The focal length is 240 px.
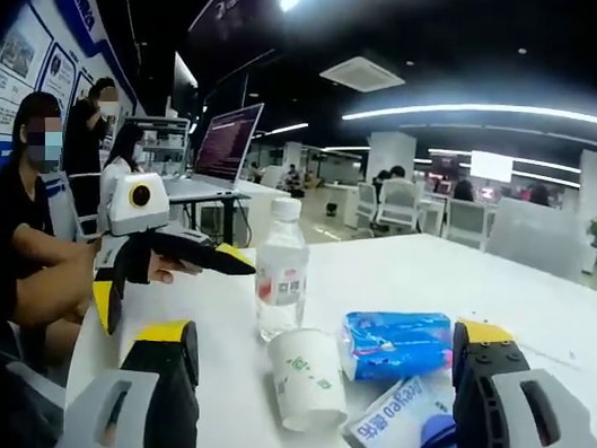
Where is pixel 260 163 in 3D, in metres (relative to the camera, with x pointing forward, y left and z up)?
(5.351, 0.892, 1.386)

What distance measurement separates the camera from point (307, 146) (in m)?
5.24

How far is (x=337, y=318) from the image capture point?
341mm

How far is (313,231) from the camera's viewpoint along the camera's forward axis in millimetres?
3748

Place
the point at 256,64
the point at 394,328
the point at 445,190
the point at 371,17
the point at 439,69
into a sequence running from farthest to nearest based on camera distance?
the point at 445,190 > the point at 439,69 > the point at 371,17 > the point at 256,64 > the point at 394,328

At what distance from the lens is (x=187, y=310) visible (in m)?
0.32

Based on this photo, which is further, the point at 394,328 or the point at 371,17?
the point at 371,17

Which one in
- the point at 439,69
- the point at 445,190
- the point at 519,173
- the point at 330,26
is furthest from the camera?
the point at 519,173

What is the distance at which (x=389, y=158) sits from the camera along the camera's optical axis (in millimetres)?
4727

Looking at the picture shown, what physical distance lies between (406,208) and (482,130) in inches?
130.46

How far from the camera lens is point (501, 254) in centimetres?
76.1

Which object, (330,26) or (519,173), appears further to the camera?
(519,173)

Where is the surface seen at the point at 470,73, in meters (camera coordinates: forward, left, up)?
(2.065, -2.168, 1.969)

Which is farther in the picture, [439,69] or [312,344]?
[439,69]

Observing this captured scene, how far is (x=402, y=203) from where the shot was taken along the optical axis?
2.57 metres

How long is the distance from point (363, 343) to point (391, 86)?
395.0 cm

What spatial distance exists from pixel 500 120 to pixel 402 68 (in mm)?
2538

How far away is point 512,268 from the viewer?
563mm

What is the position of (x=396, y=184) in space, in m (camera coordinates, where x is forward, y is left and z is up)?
(2.591, -1.128, 0.457)

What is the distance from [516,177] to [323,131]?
4449mm

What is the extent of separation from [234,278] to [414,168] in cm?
521.0

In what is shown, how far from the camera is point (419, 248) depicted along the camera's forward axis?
0.75 meters

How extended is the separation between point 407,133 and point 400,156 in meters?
0.68
